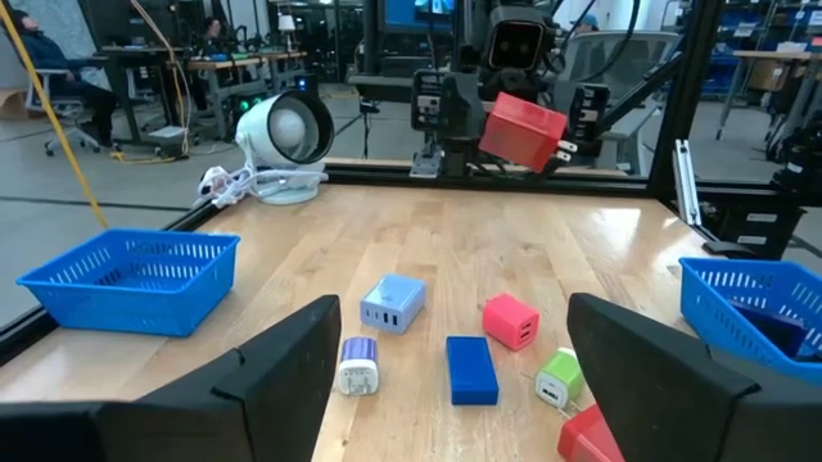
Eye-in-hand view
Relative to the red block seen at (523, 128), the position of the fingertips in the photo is lower.
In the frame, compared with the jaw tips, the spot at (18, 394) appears lower.
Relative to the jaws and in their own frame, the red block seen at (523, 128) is 3 inches right, 1 inch up and 9 inches forward.
